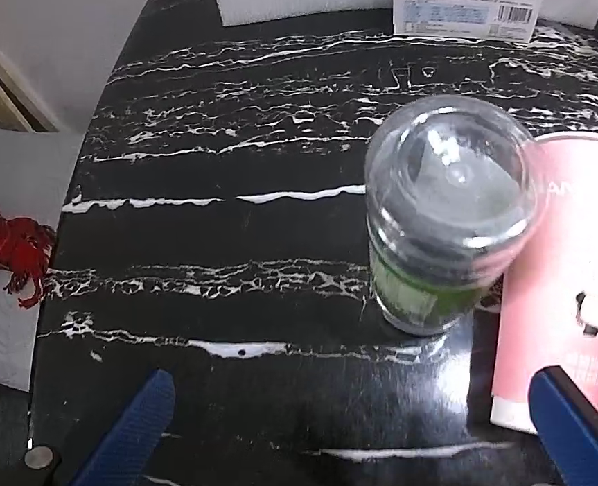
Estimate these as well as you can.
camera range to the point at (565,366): 146 mm.
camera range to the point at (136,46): 371 mm.
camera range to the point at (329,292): 242 mm.
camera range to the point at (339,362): 225 mm.
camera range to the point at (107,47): 637 mm.
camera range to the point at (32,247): 632 mm.
